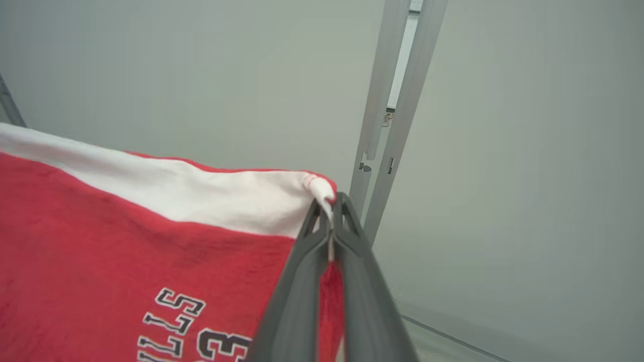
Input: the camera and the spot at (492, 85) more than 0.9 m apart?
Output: no
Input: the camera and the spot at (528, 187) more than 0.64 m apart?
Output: no
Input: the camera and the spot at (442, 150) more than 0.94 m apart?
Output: no
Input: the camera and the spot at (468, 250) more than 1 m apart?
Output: no
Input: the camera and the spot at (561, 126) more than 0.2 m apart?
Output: yes
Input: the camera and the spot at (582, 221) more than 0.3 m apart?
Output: yes
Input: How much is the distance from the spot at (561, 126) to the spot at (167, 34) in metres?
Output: 0.705 m
